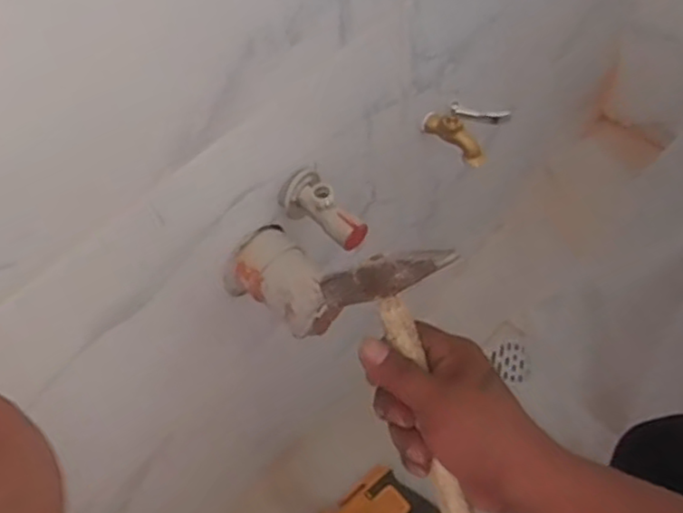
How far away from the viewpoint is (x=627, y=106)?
1.230 metres

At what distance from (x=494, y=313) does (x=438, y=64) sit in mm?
545

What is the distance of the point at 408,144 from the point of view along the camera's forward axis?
0.738 m

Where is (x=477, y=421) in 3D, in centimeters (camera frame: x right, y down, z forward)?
(7.7, 9.2, 39.2)

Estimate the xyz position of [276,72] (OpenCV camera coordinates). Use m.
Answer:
(-0.049, -0.140, 0.498)

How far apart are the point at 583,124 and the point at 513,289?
0.435 m

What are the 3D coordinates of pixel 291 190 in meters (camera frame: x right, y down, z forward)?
(-0.045, -0.061, 0.600)

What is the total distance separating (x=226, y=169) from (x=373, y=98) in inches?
7.27

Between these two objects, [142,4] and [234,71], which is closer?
[142,4]

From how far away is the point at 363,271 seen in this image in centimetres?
42.7

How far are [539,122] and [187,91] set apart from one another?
0.857m

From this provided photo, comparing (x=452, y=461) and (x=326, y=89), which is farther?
(x=326, y=89)

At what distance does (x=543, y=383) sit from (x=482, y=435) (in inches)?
25.33

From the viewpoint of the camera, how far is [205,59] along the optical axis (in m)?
0.433

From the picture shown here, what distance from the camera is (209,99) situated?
18.08 inches

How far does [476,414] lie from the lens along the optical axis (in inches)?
15.46

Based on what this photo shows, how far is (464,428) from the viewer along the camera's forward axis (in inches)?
15.48

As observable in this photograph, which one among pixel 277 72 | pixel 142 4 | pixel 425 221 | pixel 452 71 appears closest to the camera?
pixel 142 4

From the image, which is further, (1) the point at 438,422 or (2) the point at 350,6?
(2) the point at 350,6

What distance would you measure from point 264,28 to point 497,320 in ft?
2.549

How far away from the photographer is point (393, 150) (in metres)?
0.720

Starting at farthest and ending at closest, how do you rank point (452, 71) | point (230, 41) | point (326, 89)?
point (452, 71) > point (326, 89) > point (230, 41)

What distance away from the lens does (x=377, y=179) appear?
721 mm
